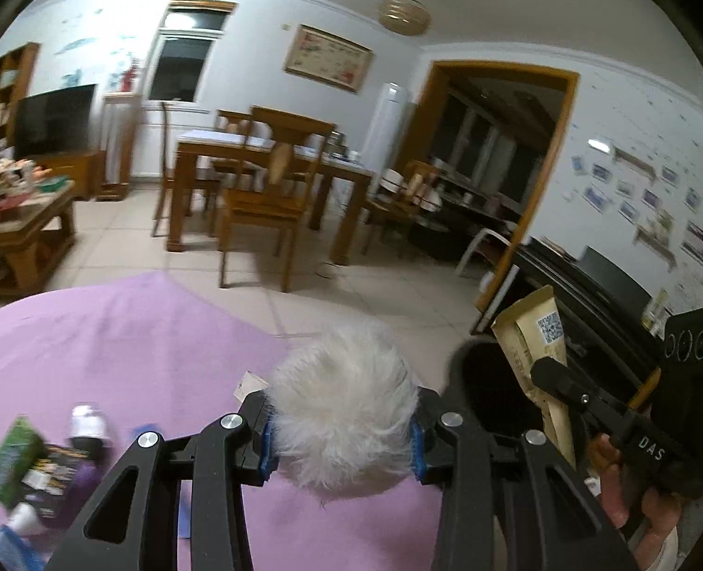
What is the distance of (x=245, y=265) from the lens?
6.007 feet

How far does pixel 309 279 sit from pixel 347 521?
72.45 inches

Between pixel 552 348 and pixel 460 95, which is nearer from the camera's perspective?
pixel 552 348

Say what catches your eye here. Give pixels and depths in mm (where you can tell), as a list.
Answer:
- white fluffy ball (344, 405): 91 mm
- green box (12, 456)
- small bottle (86, 423)

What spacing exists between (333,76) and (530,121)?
3.08 m

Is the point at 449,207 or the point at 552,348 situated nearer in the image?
the point at 552,348

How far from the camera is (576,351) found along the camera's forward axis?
114.0cm

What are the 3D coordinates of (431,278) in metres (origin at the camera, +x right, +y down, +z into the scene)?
(0.780, -0.076, 2.745)

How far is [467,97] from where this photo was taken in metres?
3.64

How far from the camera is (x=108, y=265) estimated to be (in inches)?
51.35

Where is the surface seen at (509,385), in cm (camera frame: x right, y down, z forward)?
(28.6, 17.7, 44.0)

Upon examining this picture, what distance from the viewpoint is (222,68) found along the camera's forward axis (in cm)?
230.0

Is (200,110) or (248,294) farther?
(200,110)

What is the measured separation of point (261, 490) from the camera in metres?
0.15

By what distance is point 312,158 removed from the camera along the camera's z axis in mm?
1740

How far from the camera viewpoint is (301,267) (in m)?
2.07

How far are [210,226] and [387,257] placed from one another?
1671 millimetres

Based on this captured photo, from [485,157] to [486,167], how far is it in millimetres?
184
